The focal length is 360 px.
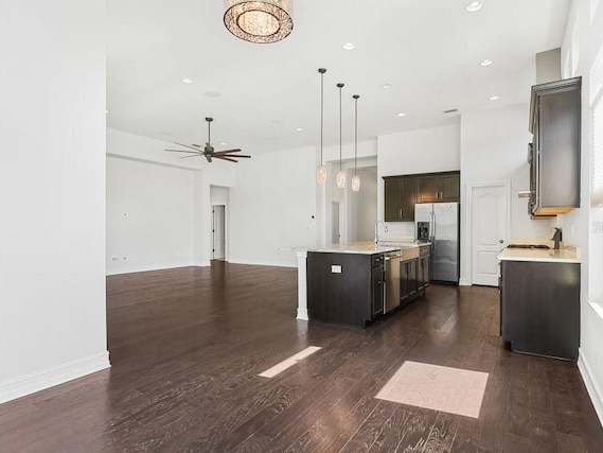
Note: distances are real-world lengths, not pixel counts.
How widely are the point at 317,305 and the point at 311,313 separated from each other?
154mm

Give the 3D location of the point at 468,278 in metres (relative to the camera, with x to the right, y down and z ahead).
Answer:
(3.45, 1.07, 7.27)

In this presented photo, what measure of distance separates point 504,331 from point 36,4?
472cm

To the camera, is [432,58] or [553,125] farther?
[432,58]

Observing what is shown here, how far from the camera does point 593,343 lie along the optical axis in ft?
8.07

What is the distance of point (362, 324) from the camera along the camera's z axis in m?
4.19

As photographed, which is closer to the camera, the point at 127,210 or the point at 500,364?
the point at 500,364

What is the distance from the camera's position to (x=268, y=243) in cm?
1125

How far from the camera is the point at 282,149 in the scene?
10.8m

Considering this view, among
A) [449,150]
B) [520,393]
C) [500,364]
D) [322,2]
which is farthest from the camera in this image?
[449,150]

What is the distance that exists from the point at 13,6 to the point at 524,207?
7.51m

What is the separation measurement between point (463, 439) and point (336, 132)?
7.67 meters

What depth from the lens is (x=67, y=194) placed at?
285 centimetres

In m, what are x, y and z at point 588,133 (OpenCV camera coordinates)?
(2.24, -0.73, 2.71)

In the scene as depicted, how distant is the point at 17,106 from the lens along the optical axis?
8.47 ft

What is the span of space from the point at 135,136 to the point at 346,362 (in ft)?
26.7

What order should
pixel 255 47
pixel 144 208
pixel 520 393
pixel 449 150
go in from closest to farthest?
pixel 520 393, pixel 255 47, pixel 449 150, pixel 144 208

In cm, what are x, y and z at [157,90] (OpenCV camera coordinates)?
(-241, -228, 613)

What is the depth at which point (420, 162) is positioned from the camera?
8.31m

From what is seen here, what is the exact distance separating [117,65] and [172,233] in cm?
593

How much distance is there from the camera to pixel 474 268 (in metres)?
7.24

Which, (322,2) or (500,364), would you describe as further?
(322,2)

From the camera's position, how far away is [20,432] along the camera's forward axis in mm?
2126
